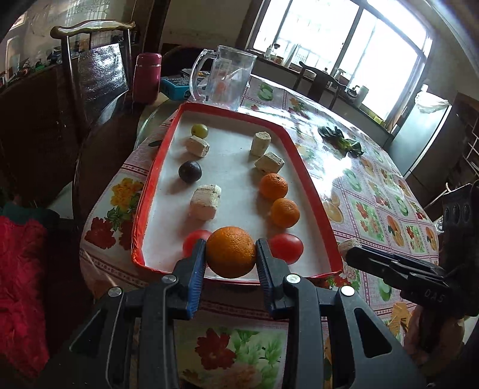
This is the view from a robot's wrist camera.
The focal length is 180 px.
A grasp on the orange requires a jaw opening of about 29 mm.
The camera's distance to the orange comes out to 101 mm.
Comparing the red tray and the maroon flask, the more distant object is the maroon flask.
The tabletop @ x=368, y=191 is at a depth of 364 mm.
